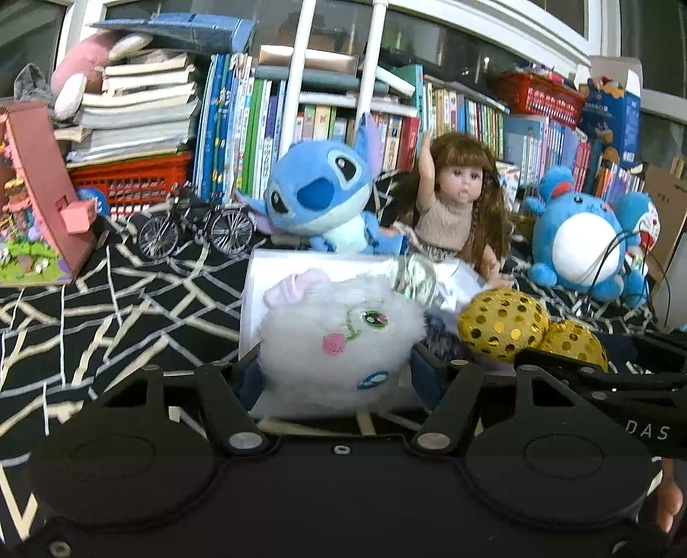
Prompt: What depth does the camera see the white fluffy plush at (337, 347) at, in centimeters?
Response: 12.7 cm.

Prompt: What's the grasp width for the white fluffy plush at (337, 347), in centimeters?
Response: 6.7 cm or so.

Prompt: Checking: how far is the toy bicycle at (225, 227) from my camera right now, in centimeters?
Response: Looks like 43.9 cm.

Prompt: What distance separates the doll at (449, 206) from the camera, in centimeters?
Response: It's 46.0 cm away.

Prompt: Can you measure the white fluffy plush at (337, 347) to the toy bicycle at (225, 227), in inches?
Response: I get 14.4 in.

